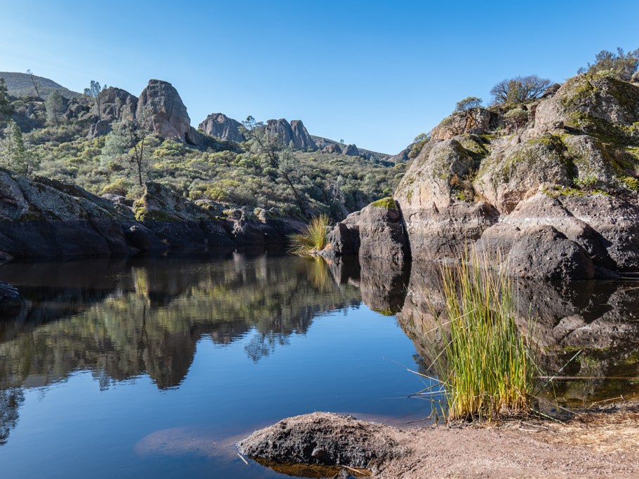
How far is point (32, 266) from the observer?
63.5 ft

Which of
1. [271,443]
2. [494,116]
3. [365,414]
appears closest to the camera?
[271,443]

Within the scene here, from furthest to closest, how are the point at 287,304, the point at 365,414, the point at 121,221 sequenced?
the point at 121,221 > the point at 287,304 > the point at 365,414

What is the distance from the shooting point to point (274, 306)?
10.1 metres

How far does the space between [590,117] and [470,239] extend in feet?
21.1

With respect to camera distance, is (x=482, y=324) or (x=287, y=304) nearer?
(x=482, y=324)

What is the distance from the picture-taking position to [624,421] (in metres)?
3.32

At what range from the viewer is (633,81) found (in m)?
19.2

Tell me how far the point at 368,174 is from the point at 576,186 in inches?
2018

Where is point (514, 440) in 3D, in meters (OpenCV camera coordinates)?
(1.43, 1.48, 3.11)

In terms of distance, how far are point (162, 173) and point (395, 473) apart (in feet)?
169

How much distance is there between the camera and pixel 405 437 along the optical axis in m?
3.39

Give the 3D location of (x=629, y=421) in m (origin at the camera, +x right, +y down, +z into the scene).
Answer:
(2.44, 1.43, 3.31)

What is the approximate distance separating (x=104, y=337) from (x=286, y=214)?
3647 centimetres

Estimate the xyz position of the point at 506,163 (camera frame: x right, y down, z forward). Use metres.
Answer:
(6.81, -2.78, 15.38)

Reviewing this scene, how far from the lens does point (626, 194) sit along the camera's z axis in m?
12.1

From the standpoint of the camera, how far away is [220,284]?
13.6m

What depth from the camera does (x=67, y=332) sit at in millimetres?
7863

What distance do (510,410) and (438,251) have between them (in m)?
13.8

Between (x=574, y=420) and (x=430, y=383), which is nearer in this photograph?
(x=574, y=420)

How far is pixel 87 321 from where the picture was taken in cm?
865

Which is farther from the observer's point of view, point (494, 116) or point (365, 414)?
point (494, 116)

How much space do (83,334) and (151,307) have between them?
2321 millimetres
